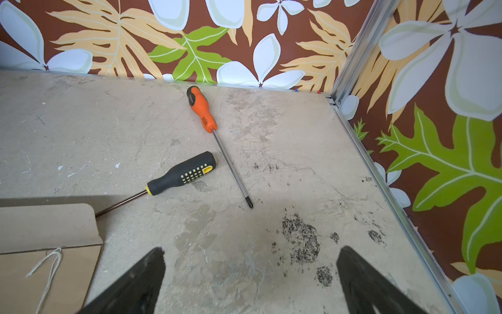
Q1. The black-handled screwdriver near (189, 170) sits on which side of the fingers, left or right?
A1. Left

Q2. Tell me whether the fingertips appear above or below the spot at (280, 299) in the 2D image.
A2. Above

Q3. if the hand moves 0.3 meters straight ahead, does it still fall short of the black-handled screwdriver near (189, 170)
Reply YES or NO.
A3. NO

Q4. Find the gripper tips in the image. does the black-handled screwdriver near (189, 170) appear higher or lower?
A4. Higher

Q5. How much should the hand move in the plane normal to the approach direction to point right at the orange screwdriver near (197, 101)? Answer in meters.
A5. 0.100 meters to the left, 0.027 meters up

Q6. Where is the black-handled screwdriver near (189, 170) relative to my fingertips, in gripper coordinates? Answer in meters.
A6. 0.084 meters to the left, 0.035 meters down, 0.142 meters forward

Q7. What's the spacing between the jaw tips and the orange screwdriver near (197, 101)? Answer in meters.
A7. Around 0.290 meters

